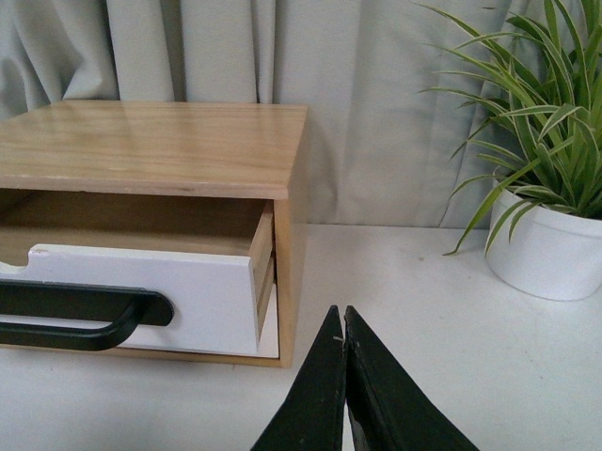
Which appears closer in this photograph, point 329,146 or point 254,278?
point 254,278

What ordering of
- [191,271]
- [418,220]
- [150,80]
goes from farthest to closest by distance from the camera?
[418,220] > [150,80] > [191,271]

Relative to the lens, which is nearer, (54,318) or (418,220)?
(54,318)

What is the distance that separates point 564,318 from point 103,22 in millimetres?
702

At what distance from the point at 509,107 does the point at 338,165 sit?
24.2 cm

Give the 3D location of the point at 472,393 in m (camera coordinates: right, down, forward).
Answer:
(0.172, 0.164, 0.372)

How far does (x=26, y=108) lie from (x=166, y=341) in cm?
50.4

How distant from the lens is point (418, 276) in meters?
0.524

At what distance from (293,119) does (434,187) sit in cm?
27.1

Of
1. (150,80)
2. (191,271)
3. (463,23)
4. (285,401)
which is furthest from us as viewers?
(150,80)

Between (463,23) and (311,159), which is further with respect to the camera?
(311,159)

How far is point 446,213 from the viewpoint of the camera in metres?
0.616

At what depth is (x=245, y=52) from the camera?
0.486m

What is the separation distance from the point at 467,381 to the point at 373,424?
37.8 cm

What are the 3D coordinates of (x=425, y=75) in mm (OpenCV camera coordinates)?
(170, -211, 509)

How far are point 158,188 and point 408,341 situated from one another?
315 mm

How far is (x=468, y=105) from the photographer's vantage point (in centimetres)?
51.8

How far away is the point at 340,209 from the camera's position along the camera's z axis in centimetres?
62.7

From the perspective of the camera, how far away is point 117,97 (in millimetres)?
545

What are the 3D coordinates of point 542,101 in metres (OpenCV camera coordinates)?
(0.287, -0.153, 0.441)

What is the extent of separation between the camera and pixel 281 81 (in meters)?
0.512

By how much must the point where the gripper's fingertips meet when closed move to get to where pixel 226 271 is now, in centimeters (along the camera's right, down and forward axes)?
(-5.2, 0.2, 12.0)

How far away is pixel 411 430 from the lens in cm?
6.0

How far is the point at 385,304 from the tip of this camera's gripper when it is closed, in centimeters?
39.6

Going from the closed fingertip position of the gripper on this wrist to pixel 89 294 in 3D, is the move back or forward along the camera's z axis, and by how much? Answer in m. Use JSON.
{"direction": "forward", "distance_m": 0.135}

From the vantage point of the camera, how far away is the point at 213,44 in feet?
1.599

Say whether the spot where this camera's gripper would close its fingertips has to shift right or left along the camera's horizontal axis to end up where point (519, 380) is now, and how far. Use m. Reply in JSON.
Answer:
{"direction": "right", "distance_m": 0.219}
